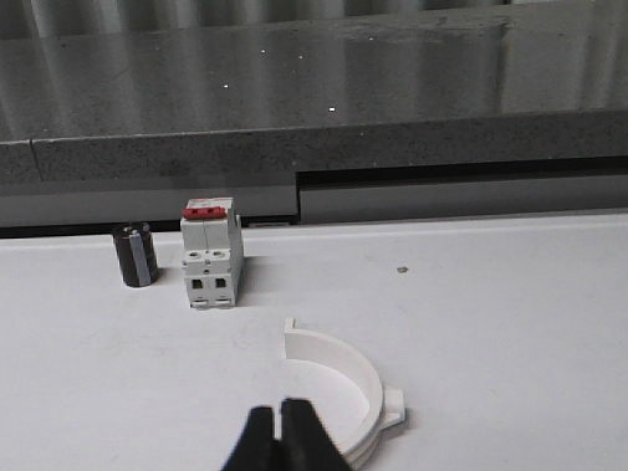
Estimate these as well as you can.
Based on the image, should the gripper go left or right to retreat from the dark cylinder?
right
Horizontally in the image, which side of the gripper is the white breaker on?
left
